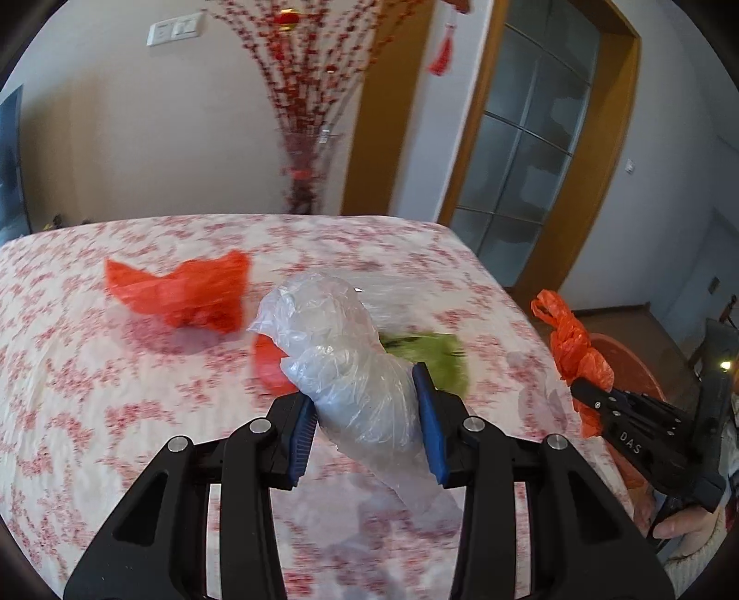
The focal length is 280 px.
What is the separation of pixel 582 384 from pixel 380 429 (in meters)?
0.196

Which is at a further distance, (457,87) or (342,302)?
(457,87)

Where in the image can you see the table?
(93,405)

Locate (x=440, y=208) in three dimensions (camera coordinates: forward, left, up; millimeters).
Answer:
(969, -260, 332)

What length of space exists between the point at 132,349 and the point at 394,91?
0.856 m

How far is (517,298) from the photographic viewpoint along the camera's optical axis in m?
1.788

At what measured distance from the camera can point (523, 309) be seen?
174.7 cm

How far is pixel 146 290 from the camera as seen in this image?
18.5cm

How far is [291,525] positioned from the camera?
0.434 feet

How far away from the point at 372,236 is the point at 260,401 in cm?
32.4

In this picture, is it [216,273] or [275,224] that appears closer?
[216,273]

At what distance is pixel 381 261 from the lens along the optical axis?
39.7cm

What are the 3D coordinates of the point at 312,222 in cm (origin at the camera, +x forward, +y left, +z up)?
(45.4, 9.2, 12.9)

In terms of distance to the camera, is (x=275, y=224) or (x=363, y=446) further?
(x=275, y=224)

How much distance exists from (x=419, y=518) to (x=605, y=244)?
6.651 ft

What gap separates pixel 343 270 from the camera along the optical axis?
0.359m

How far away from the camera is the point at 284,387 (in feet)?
0.629

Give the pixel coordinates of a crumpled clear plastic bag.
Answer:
[342, 351]

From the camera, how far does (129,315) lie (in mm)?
226
